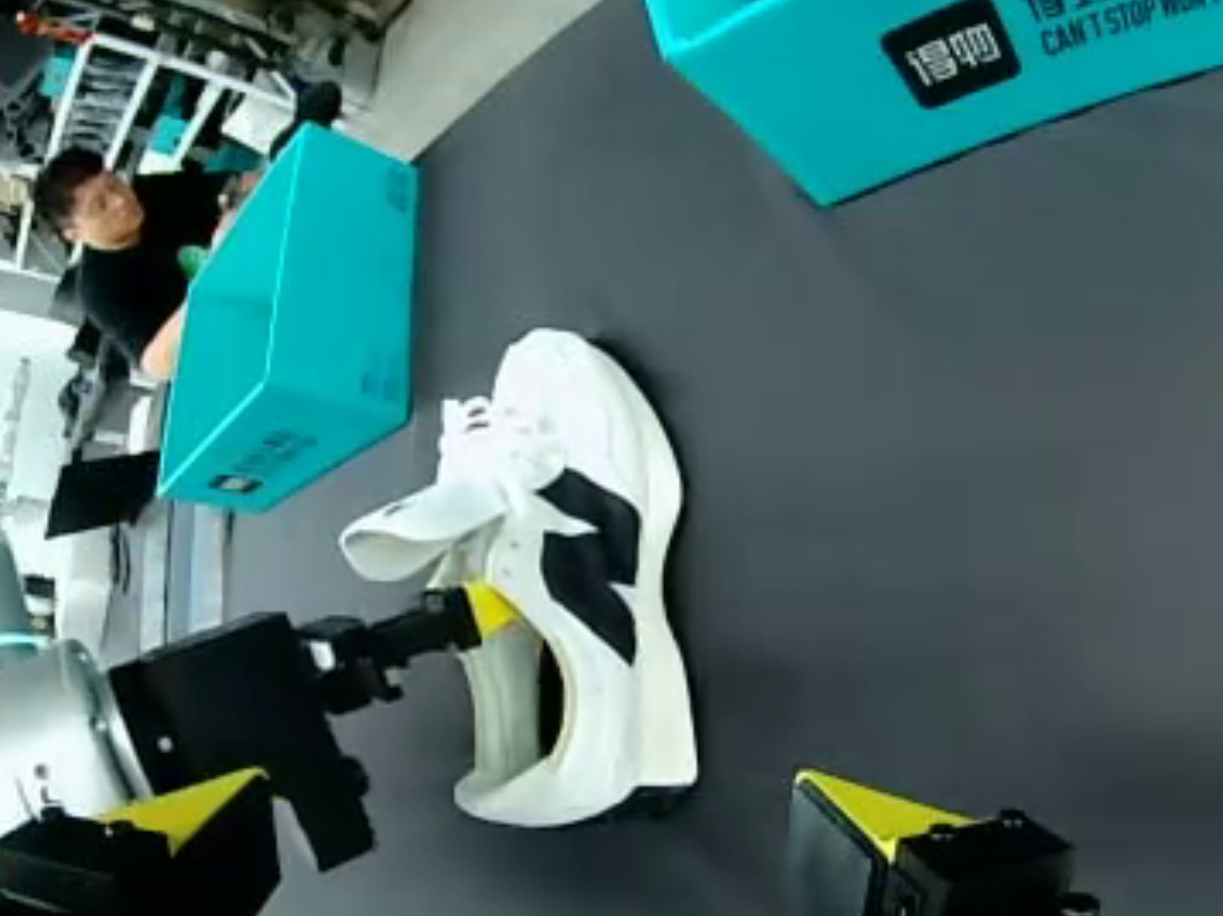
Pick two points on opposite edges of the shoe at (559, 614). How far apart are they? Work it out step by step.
Actual size ≈ 23.7 cm
Endpoints: (465, 404), (639, 790)
Size in the image = √((639 - 465)² + (790 - 404)²) = 423 px
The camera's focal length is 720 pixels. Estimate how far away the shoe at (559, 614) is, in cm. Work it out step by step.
Depth = focal length × actual size / size in the image = 720 × 23.7 / 423 = 40.3 cm
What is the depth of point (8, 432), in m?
3.279
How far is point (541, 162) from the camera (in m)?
0.536
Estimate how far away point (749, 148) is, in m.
0.383
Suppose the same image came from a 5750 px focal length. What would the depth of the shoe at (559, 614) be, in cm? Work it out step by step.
Depth = focal length × actual size / size in the image = 5750 × 23.7 / 423 = 322.2 cm
